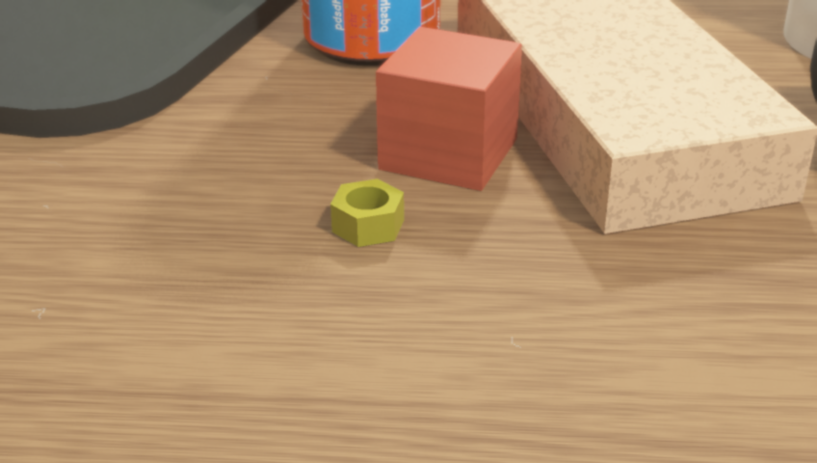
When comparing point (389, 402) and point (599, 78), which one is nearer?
point (389, 402)

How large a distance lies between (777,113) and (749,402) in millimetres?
104

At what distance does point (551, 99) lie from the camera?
364 mm

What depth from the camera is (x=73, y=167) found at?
0.373 m

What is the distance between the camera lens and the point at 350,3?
41.6 cm

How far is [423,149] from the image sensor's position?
359mm

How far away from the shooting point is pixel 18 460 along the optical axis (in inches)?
10.43

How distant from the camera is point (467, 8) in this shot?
1.430 feet

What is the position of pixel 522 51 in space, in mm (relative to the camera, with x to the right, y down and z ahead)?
(38, -60, 383)

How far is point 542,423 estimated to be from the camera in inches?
10.78

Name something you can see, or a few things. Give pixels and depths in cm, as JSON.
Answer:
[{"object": "block", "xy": [448, 107], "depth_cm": 34.8}]

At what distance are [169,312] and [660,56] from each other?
7.06 inches

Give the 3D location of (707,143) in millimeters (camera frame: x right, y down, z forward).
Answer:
(86, -25, 331)

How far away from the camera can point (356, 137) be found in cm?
38.9

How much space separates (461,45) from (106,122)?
0.124 metres

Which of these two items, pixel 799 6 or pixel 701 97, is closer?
pixel 701 97

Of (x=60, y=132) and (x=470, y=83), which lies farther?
(x=60, y=132)

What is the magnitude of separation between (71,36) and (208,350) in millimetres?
203
